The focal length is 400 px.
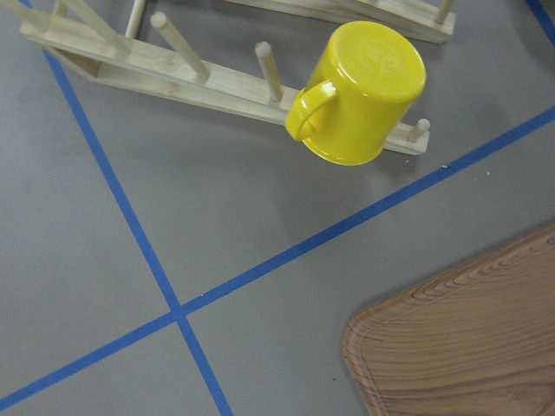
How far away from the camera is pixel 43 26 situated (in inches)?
11.04

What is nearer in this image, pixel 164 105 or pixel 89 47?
pixel 89 47

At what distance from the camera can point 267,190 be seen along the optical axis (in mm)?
354

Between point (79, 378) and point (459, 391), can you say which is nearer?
point (459, 391)

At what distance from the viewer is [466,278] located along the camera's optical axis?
1.055 feet

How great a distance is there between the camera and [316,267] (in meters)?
0.347

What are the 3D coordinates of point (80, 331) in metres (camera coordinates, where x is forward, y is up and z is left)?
(0.363, -0.110, 0.178)

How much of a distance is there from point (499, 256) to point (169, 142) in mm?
297

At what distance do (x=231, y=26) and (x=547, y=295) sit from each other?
349mm

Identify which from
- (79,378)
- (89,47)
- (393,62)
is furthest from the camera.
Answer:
(79,378)

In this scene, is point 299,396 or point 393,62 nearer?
point 393,62

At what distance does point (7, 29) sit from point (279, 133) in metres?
0.287

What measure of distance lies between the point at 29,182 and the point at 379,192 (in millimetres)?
322

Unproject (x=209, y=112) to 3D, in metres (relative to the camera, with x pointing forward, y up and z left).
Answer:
(0.363, 0.088, 0.061)

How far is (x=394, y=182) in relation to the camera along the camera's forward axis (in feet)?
1.132

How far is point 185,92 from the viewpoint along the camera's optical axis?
350mm

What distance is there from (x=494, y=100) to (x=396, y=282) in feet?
0.576

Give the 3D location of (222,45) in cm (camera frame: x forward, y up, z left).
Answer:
(36.5, 14.9, 5.0)

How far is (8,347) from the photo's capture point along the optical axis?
0.369 meters

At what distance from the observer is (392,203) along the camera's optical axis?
34.4 cm

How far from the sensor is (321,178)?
1.150 ft

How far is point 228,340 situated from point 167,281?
0.245 feet

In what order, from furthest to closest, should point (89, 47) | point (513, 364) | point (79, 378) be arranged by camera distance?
point (79, 378) → point (513, 364) → point (89, 47)
